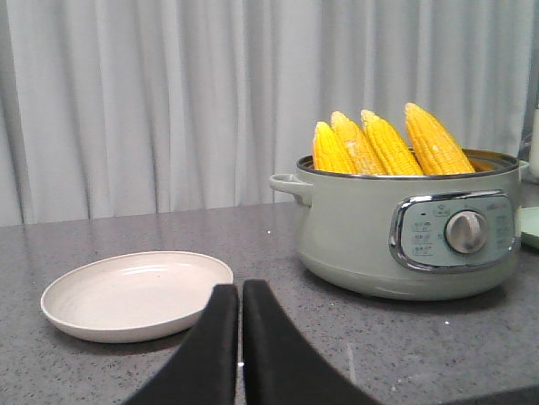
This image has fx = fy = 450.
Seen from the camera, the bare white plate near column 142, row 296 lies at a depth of 0.486 m.
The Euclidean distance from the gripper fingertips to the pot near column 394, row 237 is 0.331 m.
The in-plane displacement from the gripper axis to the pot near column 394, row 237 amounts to 0.149 m right and 0.115 m down.
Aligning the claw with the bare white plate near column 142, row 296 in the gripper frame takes 0.097 m left and 0.204 m down.
